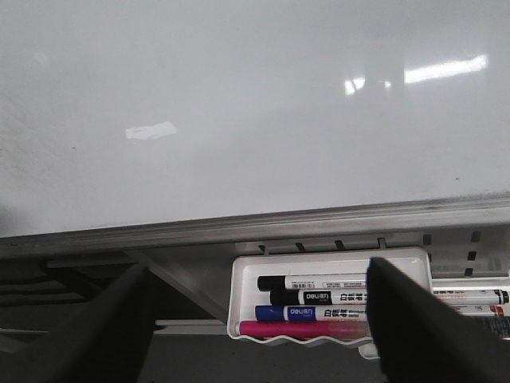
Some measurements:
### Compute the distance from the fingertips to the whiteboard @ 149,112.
7.8 in

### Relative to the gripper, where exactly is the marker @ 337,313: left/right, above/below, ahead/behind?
right: 3.1 in, down: 7.1 in, forward: 8.4 in

